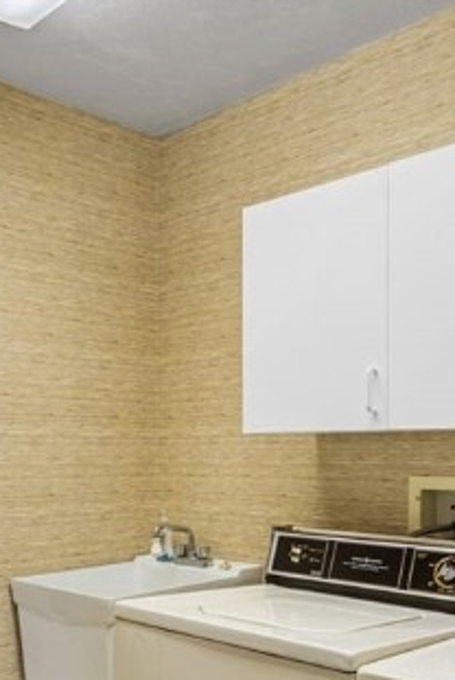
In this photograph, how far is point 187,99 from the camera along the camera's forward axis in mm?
2830

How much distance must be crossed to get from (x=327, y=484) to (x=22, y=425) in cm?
101

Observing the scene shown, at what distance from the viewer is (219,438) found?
2775mm

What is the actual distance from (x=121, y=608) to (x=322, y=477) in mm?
820

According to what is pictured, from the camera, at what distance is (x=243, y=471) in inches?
105

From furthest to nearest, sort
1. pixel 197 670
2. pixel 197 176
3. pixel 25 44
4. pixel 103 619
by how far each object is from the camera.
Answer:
pixel 197 176
pixel 25 44
pixel 103 619
pixel 197 670

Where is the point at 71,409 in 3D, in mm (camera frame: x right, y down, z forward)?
(-542, 251, 2756)

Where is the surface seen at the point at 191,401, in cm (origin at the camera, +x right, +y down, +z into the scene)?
(-13, 23, 291)

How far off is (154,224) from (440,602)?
1847 millimetres

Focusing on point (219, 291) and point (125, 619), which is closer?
point (125, 619)

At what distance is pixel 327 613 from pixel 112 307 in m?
1.52

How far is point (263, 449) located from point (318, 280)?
2.41 feet

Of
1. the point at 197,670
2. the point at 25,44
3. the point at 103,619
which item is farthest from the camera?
the point at 25,44

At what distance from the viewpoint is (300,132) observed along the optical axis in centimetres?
263

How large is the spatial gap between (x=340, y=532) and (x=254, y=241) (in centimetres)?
84

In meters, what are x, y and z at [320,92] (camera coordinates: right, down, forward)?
(0.29, -0.75, 2.58)

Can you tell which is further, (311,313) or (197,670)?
(311,313)

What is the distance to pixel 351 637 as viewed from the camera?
4.89 ft

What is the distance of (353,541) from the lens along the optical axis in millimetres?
2071

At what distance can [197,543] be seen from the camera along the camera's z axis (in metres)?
2.81

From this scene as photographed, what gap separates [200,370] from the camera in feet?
9.48

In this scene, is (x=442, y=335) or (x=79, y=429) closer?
(x=442, y=335)

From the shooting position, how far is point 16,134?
2.72 m
